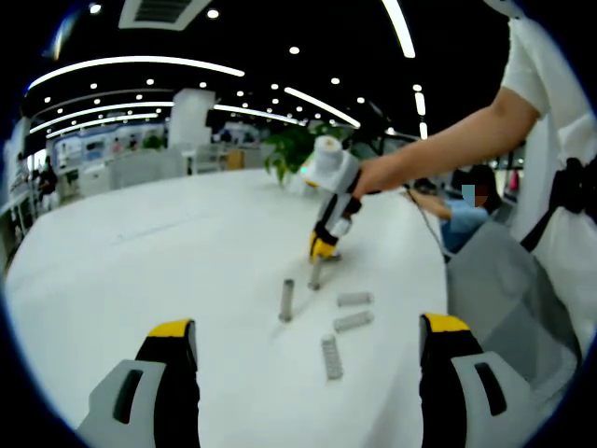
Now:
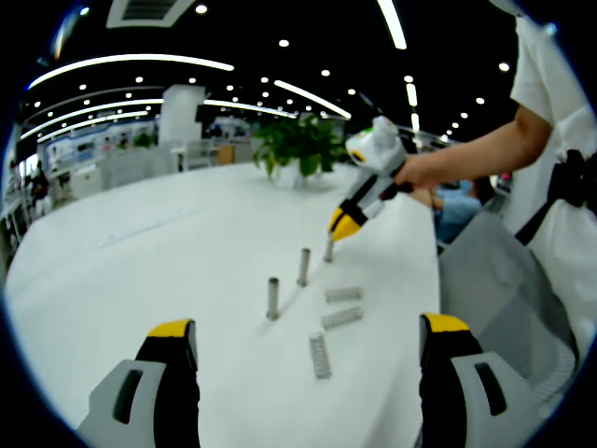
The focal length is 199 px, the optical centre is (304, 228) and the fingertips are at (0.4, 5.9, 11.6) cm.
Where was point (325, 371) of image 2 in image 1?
[337, 372]
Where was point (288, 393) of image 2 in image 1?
[300, 393]
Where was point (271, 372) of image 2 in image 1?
[283, 373]
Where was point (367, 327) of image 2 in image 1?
[377, 330]
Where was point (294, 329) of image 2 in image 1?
[306, 331]
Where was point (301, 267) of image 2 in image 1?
[314, 271]
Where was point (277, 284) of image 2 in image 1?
[292, 286]
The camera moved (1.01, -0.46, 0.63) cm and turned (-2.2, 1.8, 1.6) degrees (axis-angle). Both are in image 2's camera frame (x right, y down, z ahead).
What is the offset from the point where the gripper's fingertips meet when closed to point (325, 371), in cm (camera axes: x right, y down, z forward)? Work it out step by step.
Match in image 1: (337, 372)
Lens distortion: too large to triangulate
Depth: about 16.0 cm
Right of the camera: about 2.1 cm
Down from the camera: about 14.3 cm
From the fingertips = (right, down, depth) - fingertips = (2.1, 14.3, 16.0) - (0.4, 5.9, 11.6) = (1.7, 8.4, 4.4) cm
Would the fingertips close on that exact spot? no
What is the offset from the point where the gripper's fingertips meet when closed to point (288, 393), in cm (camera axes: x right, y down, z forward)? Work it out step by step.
Match in image 1: (300, 393)
Lens distortion: too large to triangulate
Depth: about 13.4 cm
Right of the camera: about -1.5 cm
Down from the camera: about 15.0 cm
From the fingertips = (right, down, depth) - fingertips = (-1.5, 15.0, 13.4) - (0.4, 5.9, 11.6) = (-1.9, 9.1, 1.8) cm
Would the fingertips close on that exact spot? no
